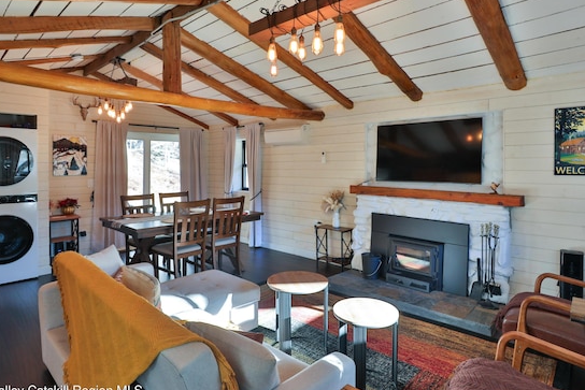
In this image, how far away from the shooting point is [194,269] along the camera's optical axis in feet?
16.2

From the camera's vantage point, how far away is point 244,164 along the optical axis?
6.90 meters

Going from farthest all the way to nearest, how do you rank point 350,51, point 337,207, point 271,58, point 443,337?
point 337,207
point 350,51
point 443,337
point 271,58

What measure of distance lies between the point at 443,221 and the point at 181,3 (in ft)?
11.2

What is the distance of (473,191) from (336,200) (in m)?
1.76

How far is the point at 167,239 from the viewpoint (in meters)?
4.69

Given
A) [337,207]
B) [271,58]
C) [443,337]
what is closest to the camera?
[271,58]

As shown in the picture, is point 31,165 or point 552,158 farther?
point 31,165

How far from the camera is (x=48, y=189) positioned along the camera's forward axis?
197 inches

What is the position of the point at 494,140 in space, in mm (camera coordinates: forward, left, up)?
(3807, -2105, 576)

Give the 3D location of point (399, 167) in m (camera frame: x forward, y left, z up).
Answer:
(4.49, -1.32, 0.35)

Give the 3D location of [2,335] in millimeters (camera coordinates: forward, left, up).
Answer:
(2968, 2386, -1157)

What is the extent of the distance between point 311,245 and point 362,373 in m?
3.38

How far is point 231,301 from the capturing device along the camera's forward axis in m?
2.80

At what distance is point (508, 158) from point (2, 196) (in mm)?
5575

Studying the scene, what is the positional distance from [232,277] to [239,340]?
1760 millimetres

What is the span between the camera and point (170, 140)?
6.74m

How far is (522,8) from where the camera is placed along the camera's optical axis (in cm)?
270

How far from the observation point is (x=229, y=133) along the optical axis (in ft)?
21.9

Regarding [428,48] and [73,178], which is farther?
[73,178]

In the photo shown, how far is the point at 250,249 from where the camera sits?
6.14 meters

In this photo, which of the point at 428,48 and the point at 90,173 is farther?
the point at 90,173

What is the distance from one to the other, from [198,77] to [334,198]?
2604 mm
